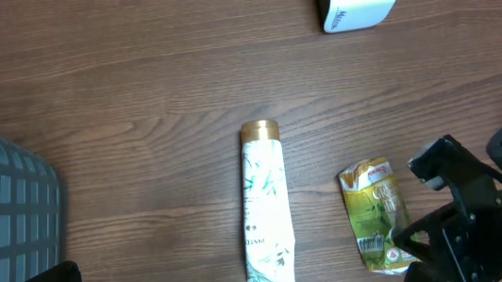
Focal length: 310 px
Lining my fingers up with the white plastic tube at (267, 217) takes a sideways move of 3.6 centimetres to the right.
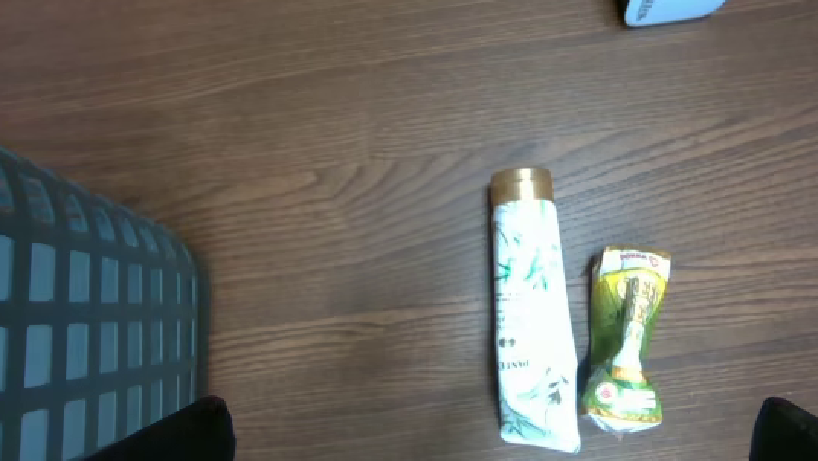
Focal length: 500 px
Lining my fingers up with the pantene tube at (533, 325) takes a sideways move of 3.7 centimetres to the right.
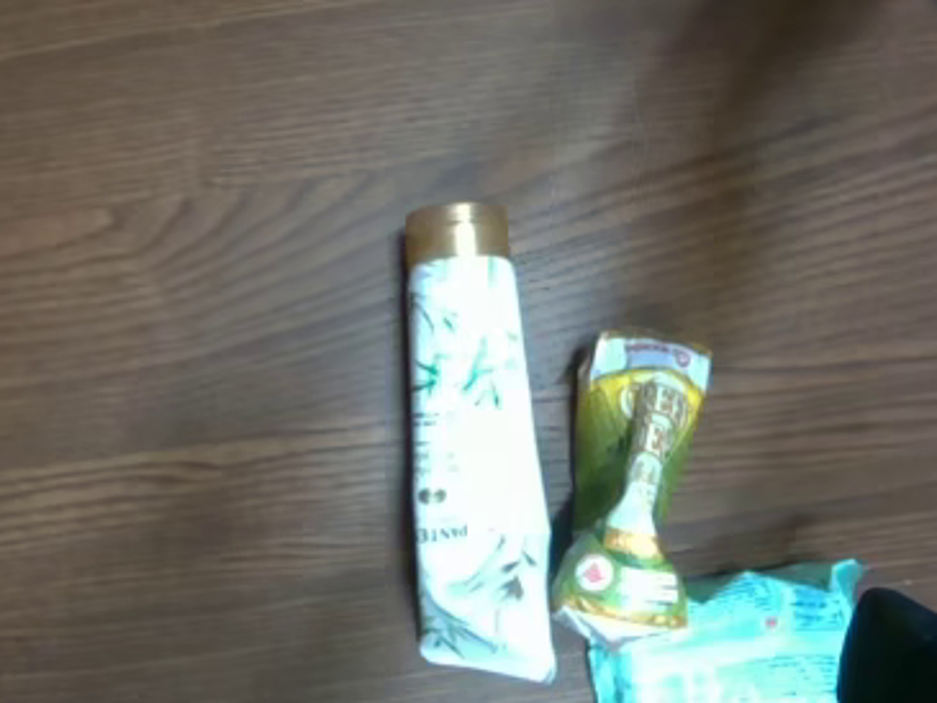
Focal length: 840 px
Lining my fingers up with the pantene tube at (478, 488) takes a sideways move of 3.9 centimetres to the right.
